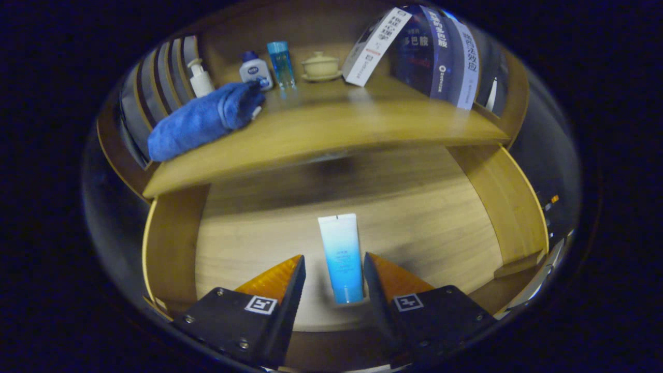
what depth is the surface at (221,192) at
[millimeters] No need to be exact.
267
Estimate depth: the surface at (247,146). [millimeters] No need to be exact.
146
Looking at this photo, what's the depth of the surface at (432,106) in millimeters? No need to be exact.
177
